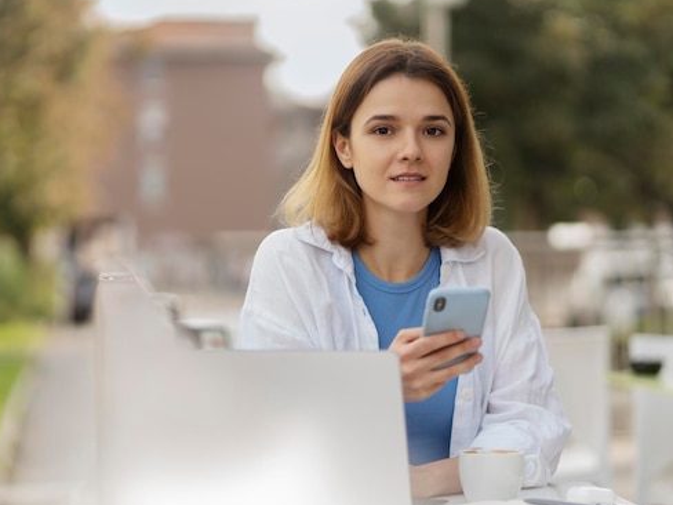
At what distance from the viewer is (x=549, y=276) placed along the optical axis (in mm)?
12989

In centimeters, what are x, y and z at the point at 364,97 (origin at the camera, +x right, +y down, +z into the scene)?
(5, -25, 333)

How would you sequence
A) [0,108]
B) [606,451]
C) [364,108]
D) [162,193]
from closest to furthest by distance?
1. [364,108]
2. [606,451]
3. [0,108]
4. [162,193]

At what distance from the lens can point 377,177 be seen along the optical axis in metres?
3.28

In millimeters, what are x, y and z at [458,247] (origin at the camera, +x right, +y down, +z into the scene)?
(205, -8, 3437)

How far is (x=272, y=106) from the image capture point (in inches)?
2922

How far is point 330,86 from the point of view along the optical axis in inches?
150

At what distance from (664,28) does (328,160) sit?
2518 cm

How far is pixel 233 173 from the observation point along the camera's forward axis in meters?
74.8

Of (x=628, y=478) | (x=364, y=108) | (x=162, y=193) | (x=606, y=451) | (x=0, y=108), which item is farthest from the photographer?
(x=162, y=193)

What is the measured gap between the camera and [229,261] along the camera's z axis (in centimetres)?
1309

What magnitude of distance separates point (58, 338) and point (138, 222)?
40.9m

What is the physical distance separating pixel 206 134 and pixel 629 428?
6570cm

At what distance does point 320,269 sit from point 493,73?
82.1 feet

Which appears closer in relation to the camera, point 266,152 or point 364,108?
point 364,108

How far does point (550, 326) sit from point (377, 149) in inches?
376

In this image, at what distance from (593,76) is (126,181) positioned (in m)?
44.1

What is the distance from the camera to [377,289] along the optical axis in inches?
133

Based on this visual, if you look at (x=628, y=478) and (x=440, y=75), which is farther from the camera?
(x=628, y=478)

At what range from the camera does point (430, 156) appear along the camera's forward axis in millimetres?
3238

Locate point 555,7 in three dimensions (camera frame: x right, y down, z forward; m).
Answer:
(3.05, -3.42, 28.60)

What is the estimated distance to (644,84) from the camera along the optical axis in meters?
28.5

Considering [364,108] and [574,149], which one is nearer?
[364,108]
